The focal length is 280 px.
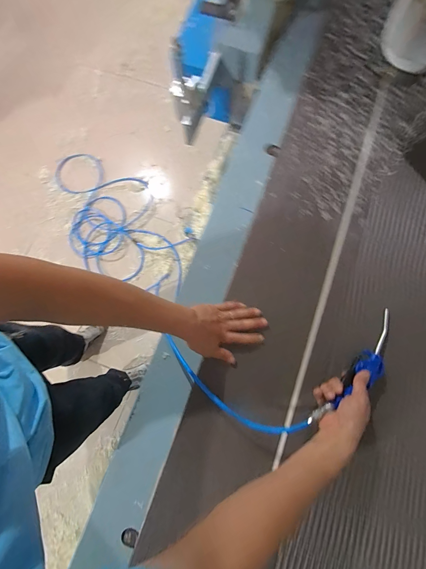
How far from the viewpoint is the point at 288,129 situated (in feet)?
2.308

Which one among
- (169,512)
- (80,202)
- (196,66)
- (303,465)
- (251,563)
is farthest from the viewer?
(80,202)

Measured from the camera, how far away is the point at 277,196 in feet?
2.112

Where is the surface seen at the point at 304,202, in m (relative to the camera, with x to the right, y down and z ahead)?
(0.211, -0.190, 0.637)

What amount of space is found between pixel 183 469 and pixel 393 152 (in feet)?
2.756

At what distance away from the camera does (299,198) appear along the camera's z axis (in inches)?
25.19

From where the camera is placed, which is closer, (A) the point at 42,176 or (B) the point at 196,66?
(B) the point at 196,66

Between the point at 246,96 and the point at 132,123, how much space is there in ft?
3.150

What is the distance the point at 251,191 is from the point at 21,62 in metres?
2.096

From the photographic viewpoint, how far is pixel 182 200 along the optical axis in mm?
1494

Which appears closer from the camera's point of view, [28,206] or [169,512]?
[169,512]

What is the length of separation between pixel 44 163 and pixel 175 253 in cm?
92.9

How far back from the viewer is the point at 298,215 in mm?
633

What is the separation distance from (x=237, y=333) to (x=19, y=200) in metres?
1.578

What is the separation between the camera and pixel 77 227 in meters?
1.476

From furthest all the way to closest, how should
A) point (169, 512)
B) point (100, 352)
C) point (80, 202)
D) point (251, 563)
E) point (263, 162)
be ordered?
1. point (80, 202)
2. point (100, 352)
3. point (263, 162)
4. point (169, 512)
5. point (251, 563)

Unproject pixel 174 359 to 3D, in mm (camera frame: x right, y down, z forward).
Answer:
(-87, 168, 619)

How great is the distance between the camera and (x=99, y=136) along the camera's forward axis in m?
1.593

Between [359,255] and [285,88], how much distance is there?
19.88 inches

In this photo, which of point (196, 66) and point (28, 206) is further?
point (28, 206)

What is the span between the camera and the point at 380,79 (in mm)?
688

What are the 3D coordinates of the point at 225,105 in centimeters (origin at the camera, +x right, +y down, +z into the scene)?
(4.1, -61.2, 94.2)

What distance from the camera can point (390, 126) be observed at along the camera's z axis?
0.674 meters
